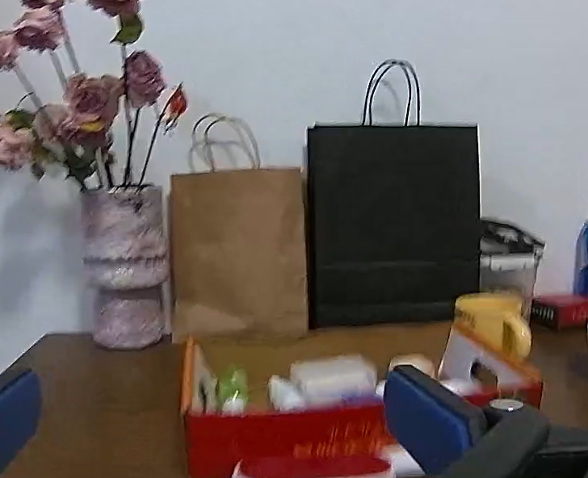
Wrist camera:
Q1. Range to the black bag at (393, 228), in centimeters? Answer in JSON.
A1. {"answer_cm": 88.3}

Q2. Is the point at (412, 207) further away from the camera than the brown table at (120, 413)? Answer in JSON.
A2. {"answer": true}

Q3. distance camera the brown paper bag at (238, 252)
Use centimeters. Answer in JSON.
A3. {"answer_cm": 91.5}

Q4. Less than 60 centimeters between the lens and the flower vase at (127, 275)? Answer in JSON.
A4. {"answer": false}

Q5. the depth at the red open box at (281, 438), in centimeters? Answer in JSON.
A5. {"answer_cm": 48.9}

Q6. Along the viewing direction, how far away is the point at (401, 295), in centimeters? Answer in JSON.
A6. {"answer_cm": 89.0}

Q7. what's the real distance the brown table at (120, 413) to the point at (417, 213)
Use centimeters. Answer in JSON.
A7. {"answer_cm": 50.5}

